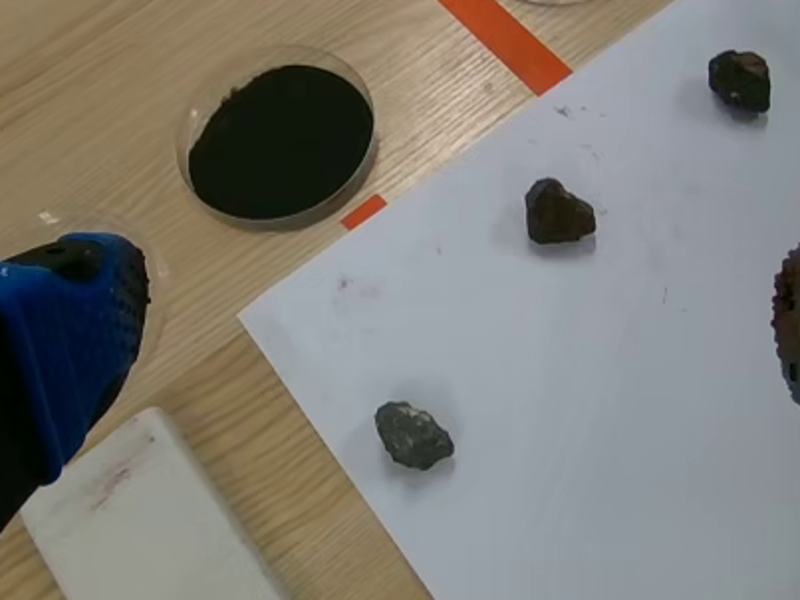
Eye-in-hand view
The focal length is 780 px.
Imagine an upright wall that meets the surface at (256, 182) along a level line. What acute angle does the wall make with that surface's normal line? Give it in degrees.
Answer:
3
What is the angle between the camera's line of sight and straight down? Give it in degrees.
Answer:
22
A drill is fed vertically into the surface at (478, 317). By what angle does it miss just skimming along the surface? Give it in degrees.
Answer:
90
